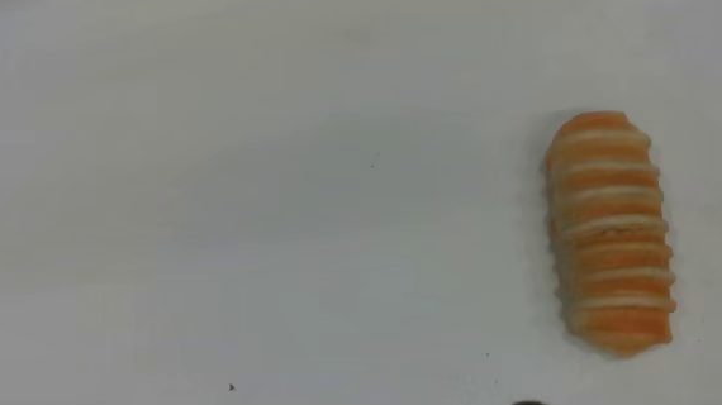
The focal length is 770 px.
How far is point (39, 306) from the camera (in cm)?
48.2
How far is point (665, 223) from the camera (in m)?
0.45
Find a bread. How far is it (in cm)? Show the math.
Position in the image: (608, 232)
Endpoints: (588, 111), (629, 356)
Apparent size = √((629 - 588)² + (356 - 111)²) = 248 px
Real size ≈ 14.9 cm
Distance = focal length · real size / apparent size = 770 · 14.9 / 248 = 46.3 cm
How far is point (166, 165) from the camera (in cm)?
50.6
